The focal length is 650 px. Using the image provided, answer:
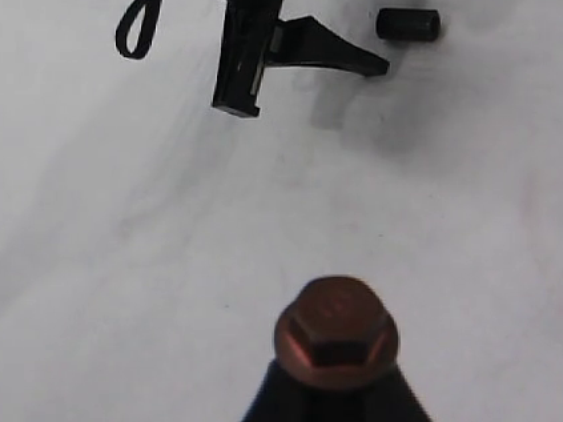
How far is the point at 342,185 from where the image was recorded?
14.63 inches

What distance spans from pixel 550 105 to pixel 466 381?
0.15 meters

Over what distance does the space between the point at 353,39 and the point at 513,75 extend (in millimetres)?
105

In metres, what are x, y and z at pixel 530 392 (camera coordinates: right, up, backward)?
(0.113, -0.082, -0.290)

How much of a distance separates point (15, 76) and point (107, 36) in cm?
8.8

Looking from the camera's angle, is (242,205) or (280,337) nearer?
(280,337)

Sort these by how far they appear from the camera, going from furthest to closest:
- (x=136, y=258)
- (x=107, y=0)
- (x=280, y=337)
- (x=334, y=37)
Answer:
(x=107, y=0) → (x=136, y=258) → (x=334, y=37) → (x=280, y=337)

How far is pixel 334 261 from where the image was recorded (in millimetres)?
357

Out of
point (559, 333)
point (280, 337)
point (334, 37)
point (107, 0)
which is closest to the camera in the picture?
point (280, 337)

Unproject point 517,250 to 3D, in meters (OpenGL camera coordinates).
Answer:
(0.116, -0.020, -0.314)

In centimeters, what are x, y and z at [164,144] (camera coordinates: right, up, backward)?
(-7.9, 4.5, -44.4)

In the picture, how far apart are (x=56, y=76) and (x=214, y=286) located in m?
0.24

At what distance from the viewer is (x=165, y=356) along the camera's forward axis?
1.260 feet

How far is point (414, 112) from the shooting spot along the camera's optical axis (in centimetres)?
36.7

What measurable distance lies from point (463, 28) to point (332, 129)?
3.80 inches

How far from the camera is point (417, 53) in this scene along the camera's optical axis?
38.0cm

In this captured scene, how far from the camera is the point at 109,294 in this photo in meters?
0.42

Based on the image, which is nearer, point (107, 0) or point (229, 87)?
point (229, 87)

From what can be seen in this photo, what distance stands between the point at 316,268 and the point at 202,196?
0.10 meters

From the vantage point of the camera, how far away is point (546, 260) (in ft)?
1.00

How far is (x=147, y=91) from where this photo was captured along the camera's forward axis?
0.47m

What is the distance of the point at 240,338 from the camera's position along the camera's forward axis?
366 mm

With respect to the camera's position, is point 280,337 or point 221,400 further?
point 221,400
